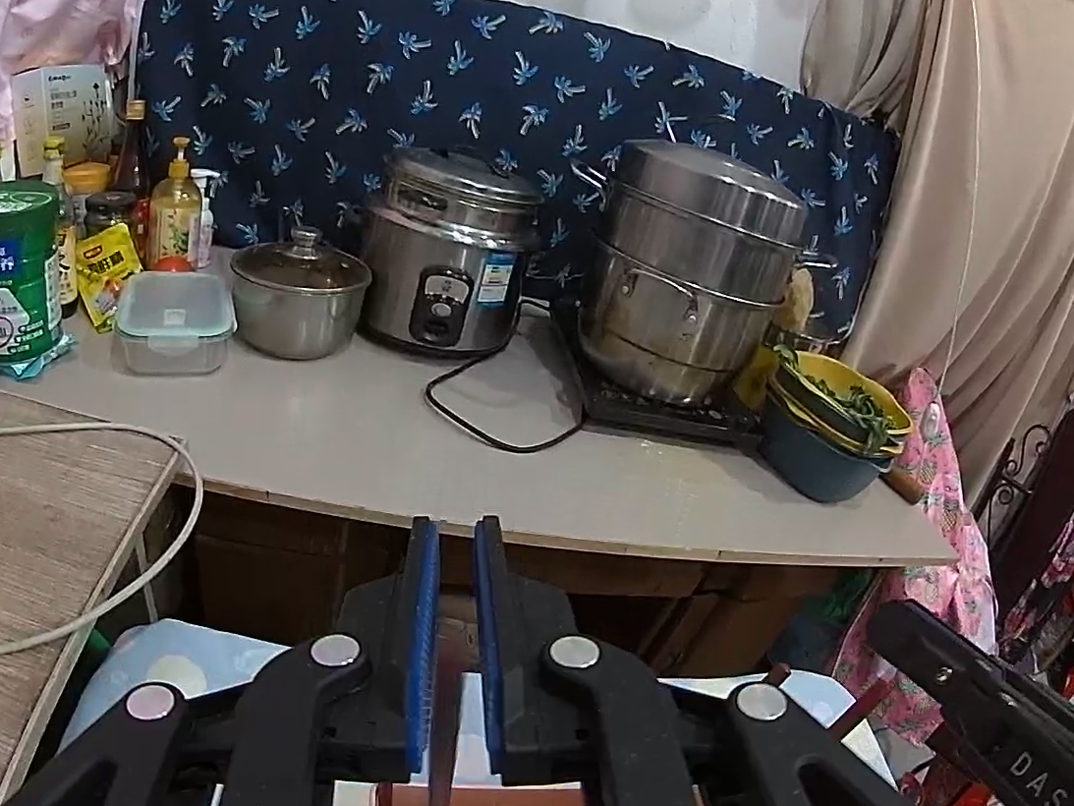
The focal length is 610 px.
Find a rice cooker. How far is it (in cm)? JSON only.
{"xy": [451, 241], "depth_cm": 76.2}
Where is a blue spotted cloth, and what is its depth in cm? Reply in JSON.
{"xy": [293, 81], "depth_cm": 91.9}
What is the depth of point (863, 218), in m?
0.94
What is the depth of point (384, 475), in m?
0.60
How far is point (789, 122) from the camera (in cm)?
93.9
